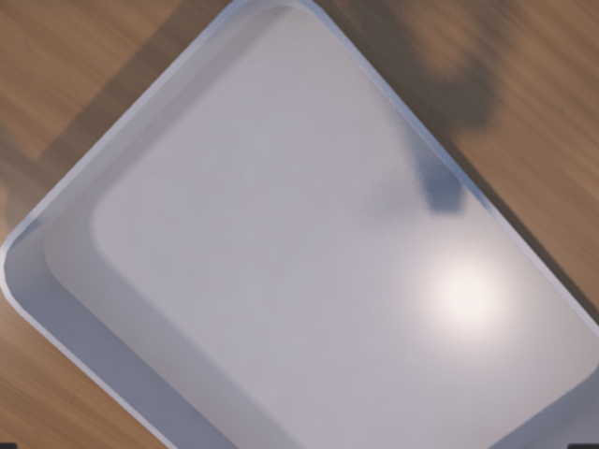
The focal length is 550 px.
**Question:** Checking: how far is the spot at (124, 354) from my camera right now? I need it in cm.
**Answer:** 19.7 centimetres

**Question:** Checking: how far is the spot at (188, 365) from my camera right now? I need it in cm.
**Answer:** 20.1 centimetres

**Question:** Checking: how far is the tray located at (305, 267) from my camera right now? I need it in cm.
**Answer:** 18.6 centimetres

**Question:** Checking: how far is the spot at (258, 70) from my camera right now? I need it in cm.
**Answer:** 17.1 centimetres

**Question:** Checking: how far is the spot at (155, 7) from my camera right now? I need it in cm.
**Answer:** 17.3 centimetres

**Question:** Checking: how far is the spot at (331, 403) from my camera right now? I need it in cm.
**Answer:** 19.9 centimetres

